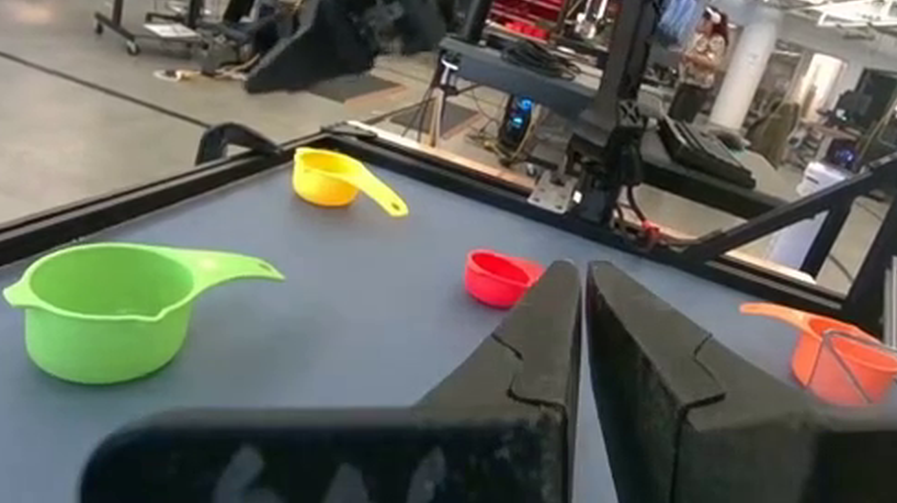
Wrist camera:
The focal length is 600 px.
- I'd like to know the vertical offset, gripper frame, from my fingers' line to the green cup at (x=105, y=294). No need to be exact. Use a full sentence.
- The gripper's vertical error to the green cup at (x=105, y=294), expressed in its own frame, is 12 cm down.
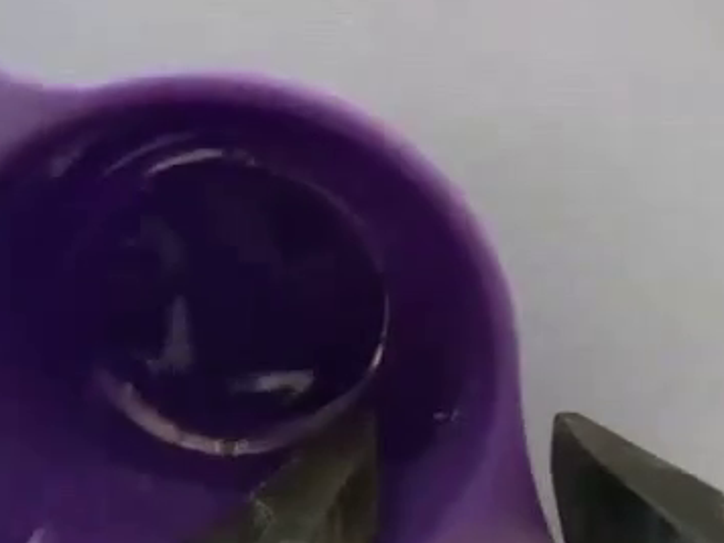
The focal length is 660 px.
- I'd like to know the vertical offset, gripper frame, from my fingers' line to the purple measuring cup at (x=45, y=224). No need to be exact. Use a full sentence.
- The gripper's vertical error to the purple measuring cup at (x=45, y=224), expressed in its own frame, is 3 cm up.
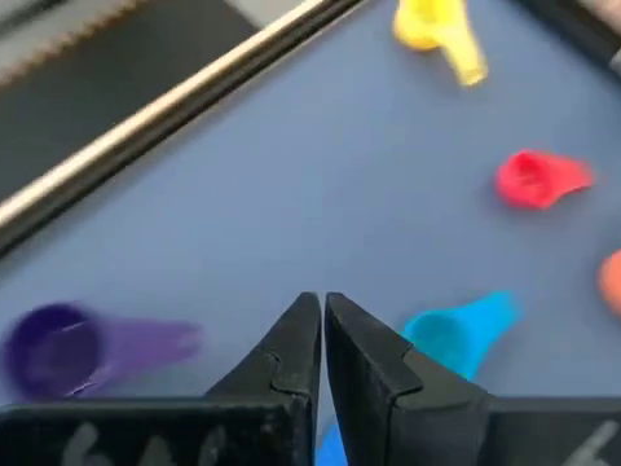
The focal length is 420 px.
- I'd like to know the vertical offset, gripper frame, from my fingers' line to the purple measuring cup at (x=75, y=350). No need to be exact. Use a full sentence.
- The gripper's vertical error to the purple measuring cup at (x=75, y=350), expressed in its own frame, is 14 cm down.
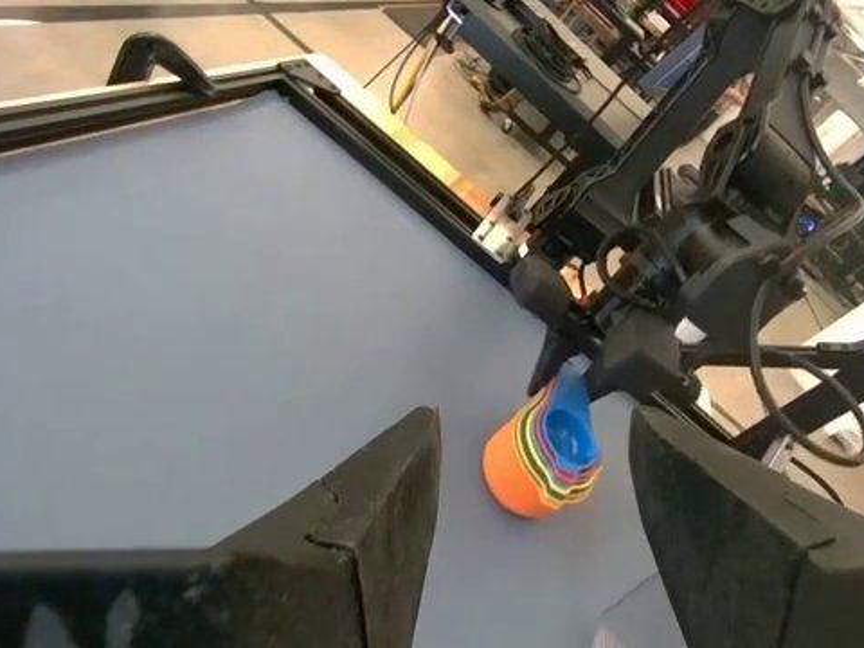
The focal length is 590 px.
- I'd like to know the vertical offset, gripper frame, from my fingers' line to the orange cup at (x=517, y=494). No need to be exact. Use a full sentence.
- The gripper's vertical error to the orange cup at (x=517, y=494), expressed in its own frame, is 22 cm down.
